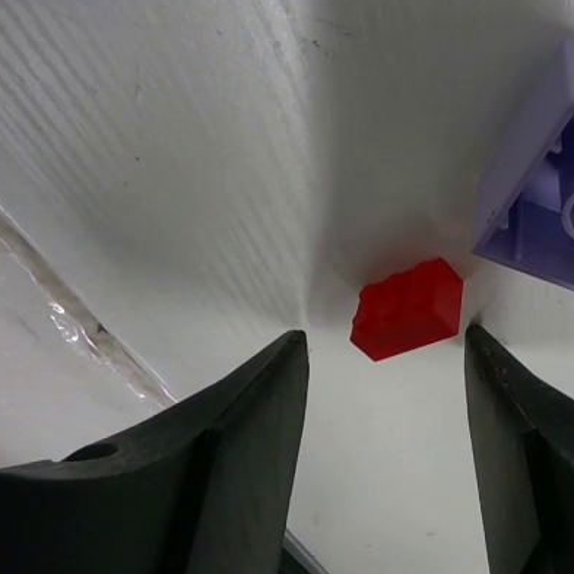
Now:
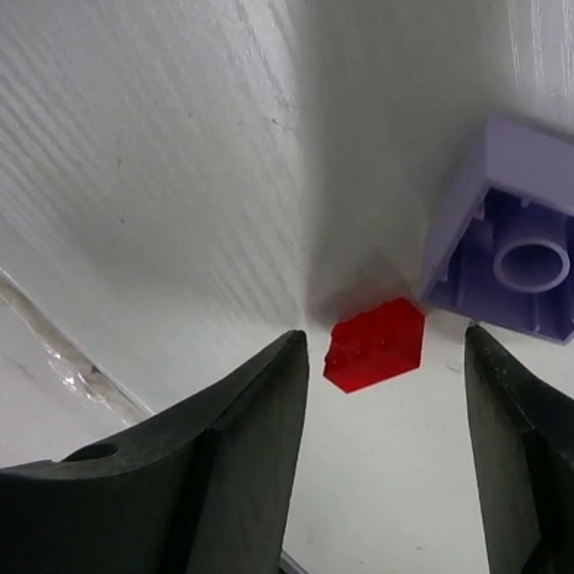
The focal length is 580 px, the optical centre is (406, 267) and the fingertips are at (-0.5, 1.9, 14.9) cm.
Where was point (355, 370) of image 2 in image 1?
[385, 336]
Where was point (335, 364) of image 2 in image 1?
[362, 329]
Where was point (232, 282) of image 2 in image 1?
[254, 232]
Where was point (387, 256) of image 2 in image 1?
[429, 209]
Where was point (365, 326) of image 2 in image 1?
[398, 288]
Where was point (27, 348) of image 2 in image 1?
[29, 300]
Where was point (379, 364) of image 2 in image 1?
[411, 330]
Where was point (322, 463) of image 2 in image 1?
[334, 442]
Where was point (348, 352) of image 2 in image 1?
[377, 316]
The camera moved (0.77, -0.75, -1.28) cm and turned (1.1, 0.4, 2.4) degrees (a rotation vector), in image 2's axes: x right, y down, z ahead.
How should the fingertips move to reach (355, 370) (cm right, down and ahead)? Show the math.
Match in image 1: (385, 336)
Lens distortion: small
With the camera's turn undone = (385, 336) rotated by (-1.1, -0.4, -2.4) degrees = (384, 348)
Shift in x = 384 - 355 = 29 px
Pixels from centre = 384 - 406 = -22 px
Depth = (focal length · move right - pixels from centre · move ahead) / shift = (580 · 0.77 - (-22) · (-1.28)) / 29 = (446.6 - 28.16) / 29 = 418.44 / 29 = 14.4 cm
Right of the camera = (x - centre x) · depth / focal length = (355 - 406) · 14.4 / 580 = -1.3 cm
Down from the camera = (y - centre y) · depth / focal length = (370 - 267) · 14.4 / 580 = 2.6 cm
Offset = (right, down, depth) - fingertips = (-1.3, 2.6, 14.4) - (-0.5, 1.9, 14.9) = (-0.8, 0.7, -0.5) cm
If I closed now, would that point be between the fingertips? yes
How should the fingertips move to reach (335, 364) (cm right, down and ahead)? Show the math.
Match in image 1: (362, 329)
Lens distortion: small
With the camera's turn undone = (362, 329) rotated by (-1.1, -0.4, -2.4) degrees = (361, 342)
Shift in x = 361 - 335 = 26 px
Pixels from centre = 361 - 406 = -45 px
Depth = (focal length · move right - pixels from centre · move ahead) / shift = (580 · 0.77 - (-45) · (-1.28)) / 26 = (446.6 - 57.6) / 26 = 389 / 26 = 15.0 cm
Right of the camera = (x - centre x) · depth / focal length = (335 - 406) · 15.0 / 580 = -1.8 cm
Down from the camera = (y - centre y) · depth / focal length = (364 - 267) · 15.0 / 580 = 2.5 cm
Offset = (right, down, depth) - fingertips = (-1.8, 2.5, 15.0) - (-0.5, 1.9, 14.9) = (-1.3, 0.6, 0.1) cm
If I closed now, would that point be between the fingertips? yes
